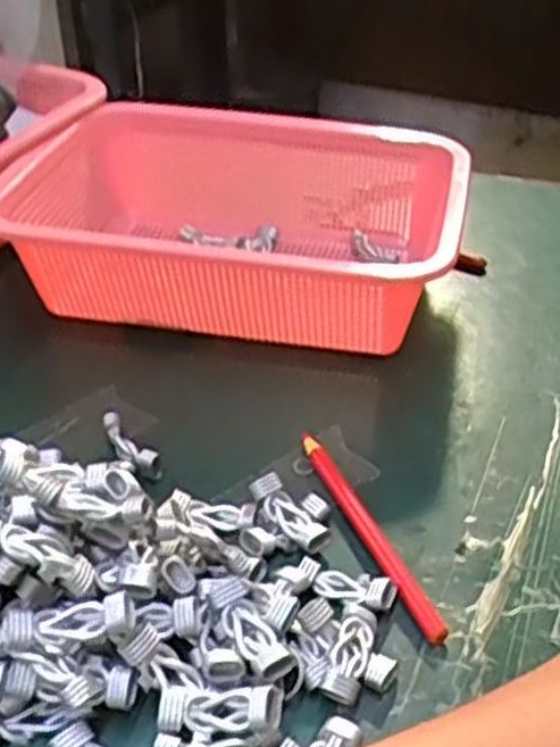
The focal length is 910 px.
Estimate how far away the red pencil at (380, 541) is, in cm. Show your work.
Opposite edges: (304, 433), (444, 642)
Physical size across the line of sight ≈ 11.8 cm
Size in the image = √((444 - 304)² + (642 - 433)²) = 252 px
Depth = focal length × physical size / size in the image = 910 × 11.8 / 252 = 42.6 cm
